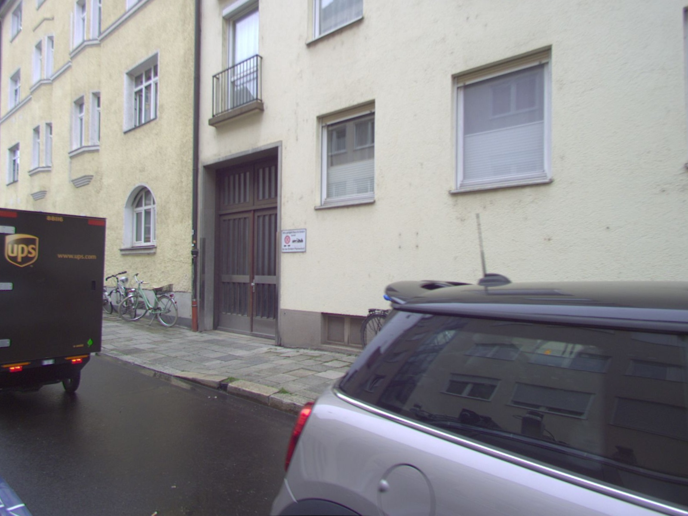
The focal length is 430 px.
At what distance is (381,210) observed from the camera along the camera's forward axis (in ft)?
21.0

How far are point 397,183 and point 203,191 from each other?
489 cm

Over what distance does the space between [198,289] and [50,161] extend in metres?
11.1

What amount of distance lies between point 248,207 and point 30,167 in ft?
45.1

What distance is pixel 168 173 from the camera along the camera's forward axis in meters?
10.1

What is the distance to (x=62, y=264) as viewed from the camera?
409 centimetres

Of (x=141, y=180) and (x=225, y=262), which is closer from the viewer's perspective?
(x=225, y=262)

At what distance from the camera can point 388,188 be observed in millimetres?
6320

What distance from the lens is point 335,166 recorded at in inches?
286

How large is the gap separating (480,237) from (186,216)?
263 inches

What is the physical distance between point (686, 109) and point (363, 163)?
3.92 m

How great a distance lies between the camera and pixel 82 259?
4.22m

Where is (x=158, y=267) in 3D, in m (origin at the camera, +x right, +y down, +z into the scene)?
(-4.53, 0.23, 10.26)

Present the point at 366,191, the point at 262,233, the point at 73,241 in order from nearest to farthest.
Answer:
the point at 73,241 < the point at 366,191 < the point at 262,233

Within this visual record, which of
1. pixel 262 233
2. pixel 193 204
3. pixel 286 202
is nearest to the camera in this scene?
pixel 286 202

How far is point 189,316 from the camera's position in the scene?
30.9ft

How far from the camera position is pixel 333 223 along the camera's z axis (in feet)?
22.6

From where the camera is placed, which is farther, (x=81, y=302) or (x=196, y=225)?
(x=196, y=225)

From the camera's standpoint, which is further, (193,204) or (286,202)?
(193,204)

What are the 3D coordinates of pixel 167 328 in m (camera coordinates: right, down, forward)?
(-4.02, 1.55, 9.55)

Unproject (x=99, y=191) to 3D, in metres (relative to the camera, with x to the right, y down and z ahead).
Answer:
(-7.36, -1.95, 12.56)

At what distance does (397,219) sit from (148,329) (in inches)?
255

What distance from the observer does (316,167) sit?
7225 mm
